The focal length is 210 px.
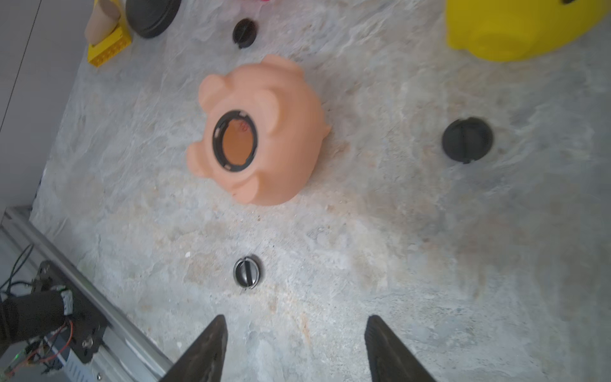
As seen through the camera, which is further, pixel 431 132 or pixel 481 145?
pixel 431 132

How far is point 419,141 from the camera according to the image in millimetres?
209

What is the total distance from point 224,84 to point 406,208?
7.45 inches

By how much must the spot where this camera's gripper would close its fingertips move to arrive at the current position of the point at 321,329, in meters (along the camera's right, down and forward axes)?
(0.026, 0.073, 0.128)

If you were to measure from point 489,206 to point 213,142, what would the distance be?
0.242 meters

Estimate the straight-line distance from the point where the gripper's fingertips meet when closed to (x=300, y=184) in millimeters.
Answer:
115

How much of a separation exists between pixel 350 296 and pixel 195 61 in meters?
0.372

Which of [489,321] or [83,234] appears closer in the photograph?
[489,321]

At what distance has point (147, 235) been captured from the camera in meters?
0.322

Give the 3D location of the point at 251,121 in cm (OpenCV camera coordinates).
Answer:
(-3.3, -5.6, 16.0)

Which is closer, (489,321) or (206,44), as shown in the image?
(489,321)

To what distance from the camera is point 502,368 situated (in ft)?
0.567

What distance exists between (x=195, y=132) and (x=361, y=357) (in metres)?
0.331

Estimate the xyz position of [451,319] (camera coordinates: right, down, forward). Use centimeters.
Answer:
(13.6, 9.5, 18.7)

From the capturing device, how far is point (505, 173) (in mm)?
184

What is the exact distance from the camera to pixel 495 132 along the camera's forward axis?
190 mm

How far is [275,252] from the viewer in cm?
24.9

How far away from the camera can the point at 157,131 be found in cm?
33.8

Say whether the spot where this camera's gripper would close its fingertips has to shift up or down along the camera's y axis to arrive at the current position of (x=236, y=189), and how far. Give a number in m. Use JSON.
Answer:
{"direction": "up", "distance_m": 0.060}

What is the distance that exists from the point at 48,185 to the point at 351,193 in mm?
594

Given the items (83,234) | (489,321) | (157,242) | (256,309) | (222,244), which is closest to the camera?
(489,321)

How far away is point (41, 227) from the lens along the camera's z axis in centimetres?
42.6

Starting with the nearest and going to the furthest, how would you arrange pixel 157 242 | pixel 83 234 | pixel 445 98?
pixel 445 98 → pixel 157 242 → pixel 83 234

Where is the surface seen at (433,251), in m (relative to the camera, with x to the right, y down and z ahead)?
(0.127, 0.042, 0.196)

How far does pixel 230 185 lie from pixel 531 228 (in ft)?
0.812

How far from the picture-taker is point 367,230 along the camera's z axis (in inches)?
8.56

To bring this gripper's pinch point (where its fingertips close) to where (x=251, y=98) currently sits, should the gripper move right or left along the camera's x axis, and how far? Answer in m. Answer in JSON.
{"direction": "left", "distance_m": 0.033}
